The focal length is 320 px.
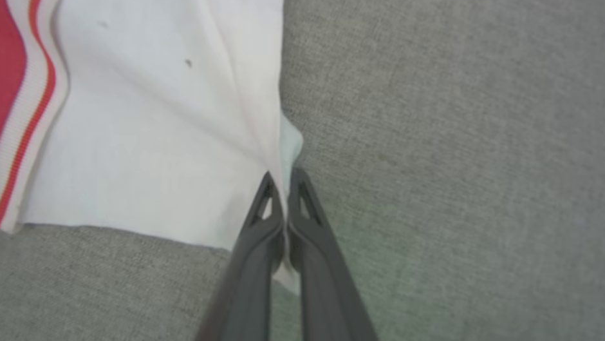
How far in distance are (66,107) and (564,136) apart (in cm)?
19.9

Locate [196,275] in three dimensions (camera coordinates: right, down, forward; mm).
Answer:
(-38, 38, 112)

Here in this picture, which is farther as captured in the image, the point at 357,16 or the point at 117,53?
the point at 357,16

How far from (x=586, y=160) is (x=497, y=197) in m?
0.047

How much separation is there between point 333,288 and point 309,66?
8.6cm

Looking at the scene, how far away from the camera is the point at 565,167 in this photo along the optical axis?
0.136 m

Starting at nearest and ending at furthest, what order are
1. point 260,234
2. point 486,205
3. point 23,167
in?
point 260,234
point 23,167
point 486,205

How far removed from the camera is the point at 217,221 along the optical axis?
4.35 inches

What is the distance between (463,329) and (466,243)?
0.033 meters

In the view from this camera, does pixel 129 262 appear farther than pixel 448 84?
No

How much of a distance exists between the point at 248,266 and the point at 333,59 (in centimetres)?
8.8

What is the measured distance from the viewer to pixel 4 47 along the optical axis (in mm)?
103

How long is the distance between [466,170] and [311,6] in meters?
0.090

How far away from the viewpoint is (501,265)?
0.128 m

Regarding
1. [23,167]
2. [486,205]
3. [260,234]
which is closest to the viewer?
[260,234]

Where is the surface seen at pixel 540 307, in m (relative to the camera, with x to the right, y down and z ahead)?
(0.095, 0.055, 0.129)

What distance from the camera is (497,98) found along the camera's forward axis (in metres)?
0.134

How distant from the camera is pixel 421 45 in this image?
13.0cm

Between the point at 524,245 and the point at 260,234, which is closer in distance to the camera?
the point at 260,234

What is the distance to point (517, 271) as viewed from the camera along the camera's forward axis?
0.129 metres

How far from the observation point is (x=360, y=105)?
12.3cm

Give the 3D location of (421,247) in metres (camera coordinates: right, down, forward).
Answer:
(0.045, 0.029, 0.124)

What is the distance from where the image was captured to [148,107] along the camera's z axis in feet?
0.356
